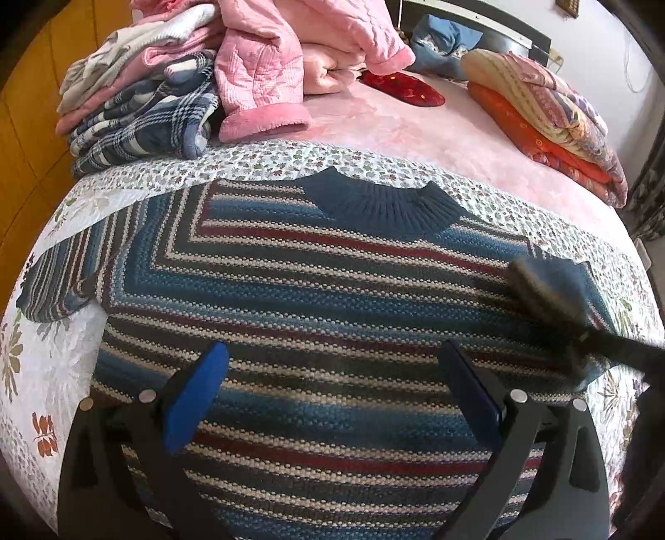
Question: Range to pixel [399, 430] in m?
Answer: The camera is 0.155 meters from pixel [399, 430].

Question: Is pixel [391, 423] or pixel [237, 156] the nearer one?
Answer: Pixel [391, 423] is closer to the camera.

Question: how far away is pixel [427, 322] from the camera in this shot
Measure in m.
Answer: The camera is 0.208 meters from pixel [427, 322].

Question: Pixel [490, 159] vs pixel [267, 255]: how much deeper into the scene is the first in m?
Answer: 0.180 meters farther.

Question: Tell me how far into the scene pixel [444, 127] sits, measured from the camera. Measure in m.
Answer: It's roughly 0.473 meters from the lens.

